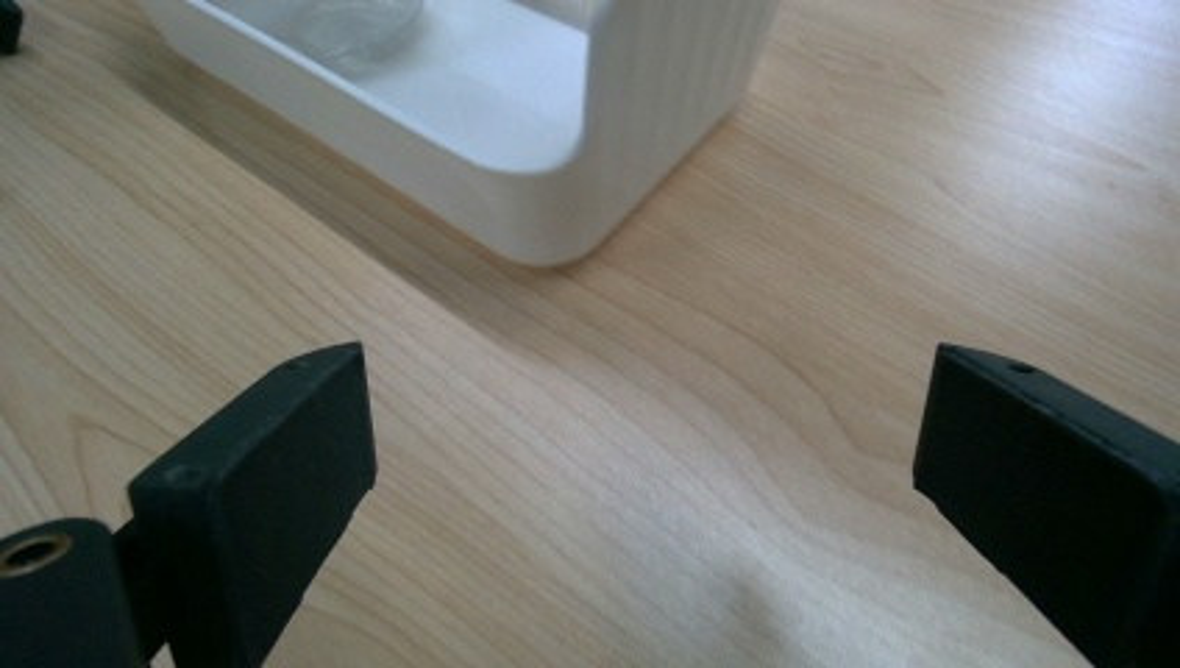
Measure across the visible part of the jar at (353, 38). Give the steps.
Actual span: about 3.9 cm
Endpoints: (299, 38), (404, 38)
Span in pixels = 404 - 299 = 105 px
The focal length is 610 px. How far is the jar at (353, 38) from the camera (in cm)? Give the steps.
Depth = focal length * actual span / span in pixels = 610 * 3.9 / 105 = 22.7 cm
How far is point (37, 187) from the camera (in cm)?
21.7
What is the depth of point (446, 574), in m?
0.145
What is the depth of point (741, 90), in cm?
22.7
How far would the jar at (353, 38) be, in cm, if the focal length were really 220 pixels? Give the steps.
Depth = focal length * actual span / span in pixels = 220 * 3.9 / 105 = 8.2 cm
